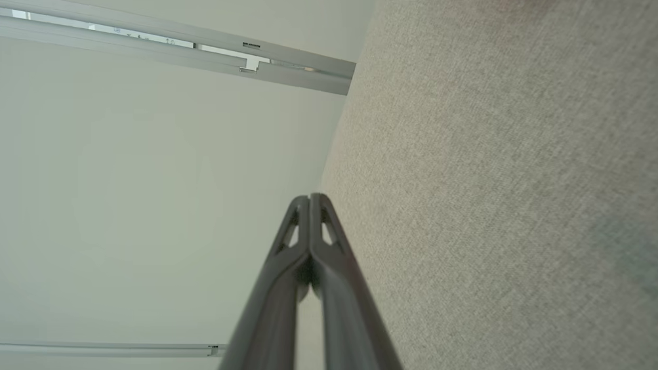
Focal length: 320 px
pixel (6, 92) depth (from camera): 565 mm.
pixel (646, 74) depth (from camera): 116 mm.
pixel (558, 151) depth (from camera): 143 mm.
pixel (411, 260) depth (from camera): 226 mm.
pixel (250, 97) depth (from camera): 699 mm.
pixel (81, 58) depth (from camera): 572 mm.
